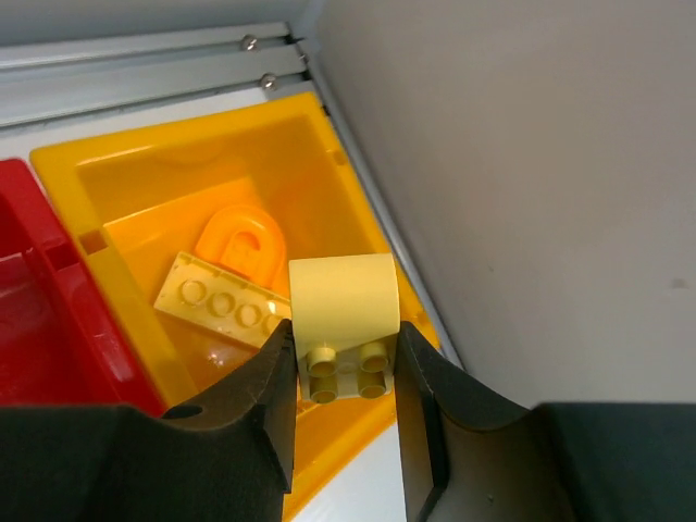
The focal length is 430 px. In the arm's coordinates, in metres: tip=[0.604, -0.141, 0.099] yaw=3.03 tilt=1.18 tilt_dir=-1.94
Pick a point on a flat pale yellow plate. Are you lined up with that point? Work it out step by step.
Flat pale yellow plate: at (223, 299)
Spot straight below the gripper: (347, 331)
Offset right in the image ≈ -0.018 m
Offset up in the image ≈ 0.026 m
Image right, in the arm's axes = (cos(yaw), sin(yaw)) = (cos(3.03), sin(3.03)) = (-0.994, 0.111)
Image up, in the arm's axes = (-sin(yaw), cos(yaw)) = (-0.111, -0.994)
Move = offset right × image right + offset up × image up = -0.018 × (-0.994, 0.111) + 0.026 × (-0.111, -0.994) = (0.015, -0.028) m
Goal = tip + move = (0.604, -0.141) + (0.015, -0.028) = (0.619, -0.169) m
Length of the move = √(0.015² + (-0.028)²) = 0.032 m
Lined up (within 0.02 m)? 0.032 ≥ 0.02, so no
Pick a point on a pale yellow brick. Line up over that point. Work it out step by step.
Pale yellow brick: at (345, 299)
Spot straight below the gripper: (347, 331)
Offset right in the image ≈ -0.014 m
Offset up in the image ≈ 0.007 m
Image right, in the arm's axes = (cos(yaw), sin(yaw)) = (cos(3.03), sin(3.03)) = (-0.994, 0.111)
Image up, in the arm's axes = (-sin(yaw), cos(yaw)) = (-0.111, -0.994)
Move = offset right × image right + offset up × image up = -0.014 × (-0.994, 0.111) + 0.007 × (-0.111, -0.994) = (0.013, -0.009) m
Goal = tip + move = (0.604, -0.141) + (0.013, -0.009) = (0.617, -0.150) m
Length of the move = √(0.013² + (-0.009)²) = 0.016 m
Already lined up (within 0.02 m)? 0.016 < 0.02, so yes
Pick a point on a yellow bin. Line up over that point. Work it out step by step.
Yellow bin: at (132, 152)
Spot straight below the gripper: (347, 331)
Offset right in the image ≈ -0.073 m
Offset up in the image ≈ 0.063 m
Image right, in the arm's axes = (cos(yaw), sin(yaw)) = (cos(3.03), sin(3.03)) = (-0.994, 0.111)
Image up, in the arm's axes = (-sin(yaw), cos(yaw)) = (-0.111, -0.994)
Move = offset right × image right + offset up × image up = -0.073 × (-0.994, 0.111) + 0.063 × (-0.111, -0.994) = (0.066, -0.071) m
Goal = tip + move = (0.604, -0.141) + (0.066, -0.071) = (0.670, -0.212) m
Length of the move = √(0.066² + (-0.071)²) = 0.097 m
Already lined up (within 0.02 m)? 0.097 ≥ 0.02, so no
